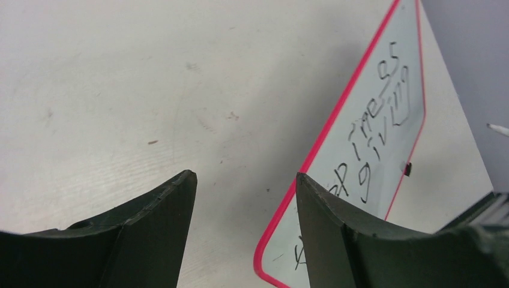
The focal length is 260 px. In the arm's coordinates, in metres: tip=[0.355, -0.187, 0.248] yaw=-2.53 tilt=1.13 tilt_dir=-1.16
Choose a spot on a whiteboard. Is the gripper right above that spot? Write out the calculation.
Whiteboard: at (358, 158)
Where the gripper would land: (184, 191)
Gap right in the picture ≈ 0.186 m
Gap up in the picture ≈ 0.039 m
Picture right, in the arm's axes = (cos(yaw), sin(yaw)) = (cos(-2.53), sin(-2.53)) = (-0.819, -0.574)
Picture up, in the arm's axes = (-sin(yaw), cos(yaw)) = (0.574, -0.819)
Move = gap right · picture right + gap up · picture up = 0.186 · (-0.819, -0.574) + 0.039 · (0.574, -0.819) = (-0.130, -0.139) m
Goal = tip + move = (0.355, -0.187) + (-0.130, -0.139) = (0.225, -0.326) m
Length of the move = √((-0.130)² + (-0.139)²) = 0.190 m
Lined up (within 0.02 m)? 0.190 ≥ 0.02, so no
